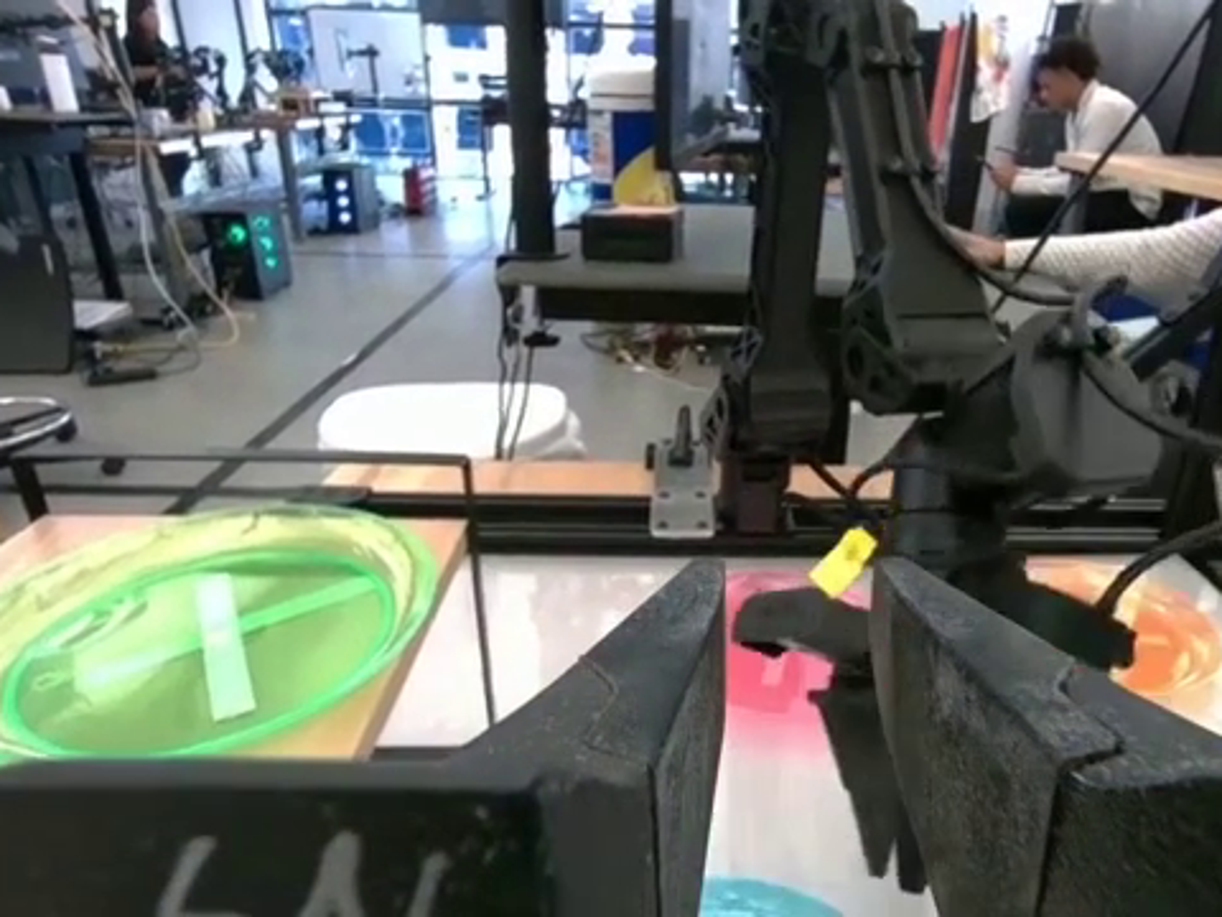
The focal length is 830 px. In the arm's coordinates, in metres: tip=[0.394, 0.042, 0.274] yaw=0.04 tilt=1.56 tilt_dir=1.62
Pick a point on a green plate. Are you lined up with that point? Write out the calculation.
Green plate: at (161, 625)
Spot straight below the gripper: below the image
Gap right in the image ≈ -0.222 m
Gap up in the image ≈ 0.167 m
Image right, in the arm's axes = (cos(yaw), sin(yaw)) = (cos(0.04), sin(0.04)) = (0.999, 0.040)
Image up, in the arm's axes = (-sin(yaw), cos(yaw)) = (-0.040, 0.999)
Move = gap right · image right + gap up · image up = -0.222 · (0.999, 0.040) + 0.167 · (-0.040, 0.999) = (-0.228, 0.158) m
New position = tip + move = (0.394, 0.042) + (-0.228, 0.158) = (0.166, 0.200) m
Distance to move = √((-0.228)² + 0.158²) = 0.277 m
Lined up (within 0.02 m)? 0.277 ≥ 0.02, so no
